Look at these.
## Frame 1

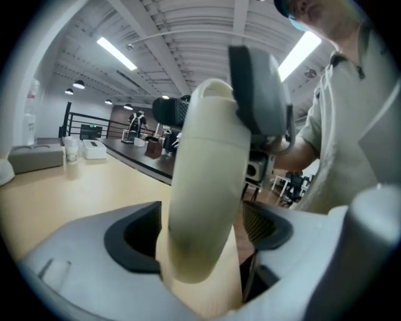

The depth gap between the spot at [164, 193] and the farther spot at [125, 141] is 58.4 centimeters.
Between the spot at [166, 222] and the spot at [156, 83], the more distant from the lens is the spot at [156, 83].
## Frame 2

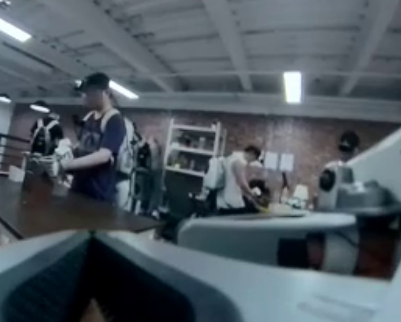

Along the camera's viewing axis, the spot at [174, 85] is 474.5 centimeters out.
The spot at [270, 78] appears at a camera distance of 435.3 centimeters.
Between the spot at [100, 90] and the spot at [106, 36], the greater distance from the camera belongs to the spot at [106, 36].
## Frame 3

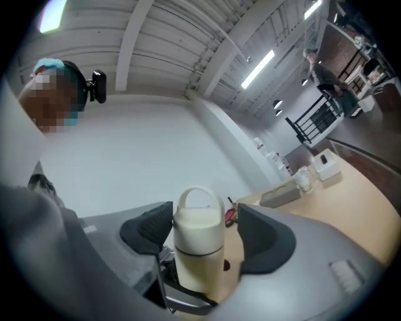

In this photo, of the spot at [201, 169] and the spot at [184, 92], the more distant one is the spot at [184, 92].
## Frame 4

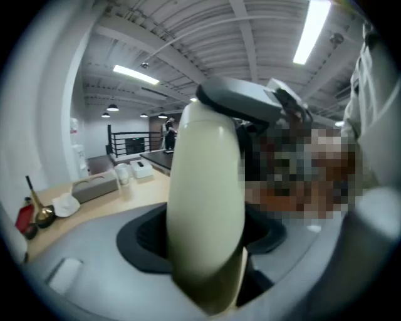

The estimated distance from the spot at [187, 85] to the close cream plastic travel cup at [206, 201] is 429.2 centimeters.
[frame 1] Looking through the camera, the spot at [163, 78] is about 273.8 centimeters away.
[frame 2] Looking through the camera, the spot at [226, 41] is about 283.3 centimeters away.
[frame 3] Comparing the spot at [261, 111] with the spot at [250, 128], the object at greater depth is the spot at [261, 111].
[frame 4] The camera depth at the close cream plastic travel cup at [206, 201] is 6.6 centimeters.
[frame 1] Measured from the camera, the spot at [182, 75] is 238.4 centimeters away.
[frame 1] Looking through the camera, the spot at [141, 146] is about 100.3 centimeters away.
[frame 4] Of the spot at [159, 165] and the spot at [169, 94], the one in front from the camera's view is the spot at [159, 165].
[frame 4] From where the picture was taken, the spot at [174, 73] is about 238.7 centimeters away.
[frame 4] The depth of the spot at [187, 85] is 323.0 centimeters.
